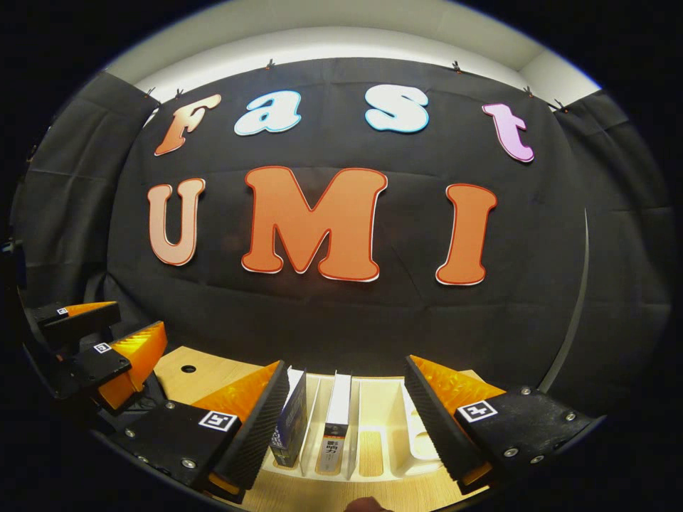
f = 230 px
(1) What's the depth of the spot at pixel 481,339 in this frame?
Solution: ~58.9 cm.
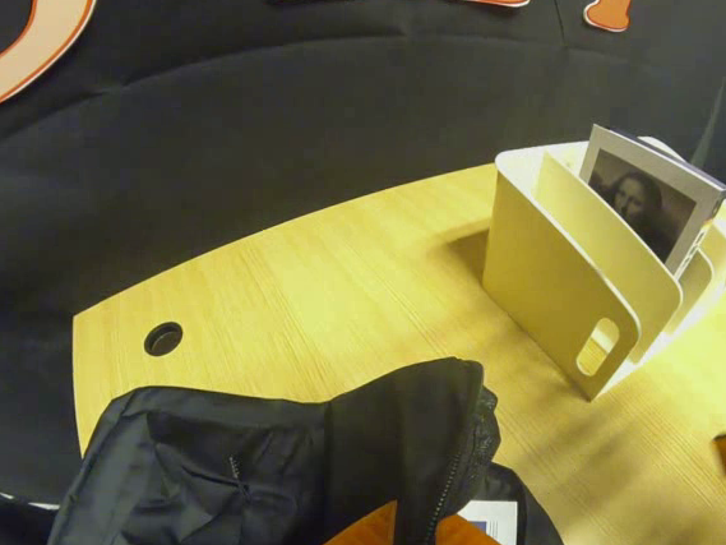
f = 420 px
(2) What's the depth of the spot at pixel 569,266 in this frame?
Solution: ~35.6 cm.
